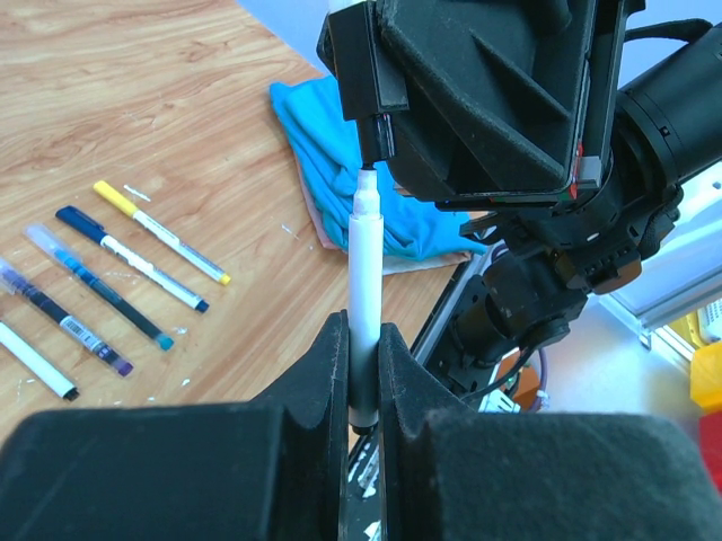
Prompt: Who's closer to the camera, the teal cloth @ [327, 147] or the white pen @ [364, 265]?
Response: white pen

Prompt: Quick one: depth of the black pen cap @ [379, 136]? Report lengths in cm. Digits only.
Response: 10.3

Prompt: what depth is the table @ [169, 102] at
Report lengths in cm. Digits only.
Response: 48.5

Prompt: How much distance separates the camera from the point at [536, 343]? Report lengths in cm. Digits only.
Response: 37.7

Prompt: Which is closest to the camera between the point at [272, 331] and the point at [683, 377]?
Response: point at [272, 331]

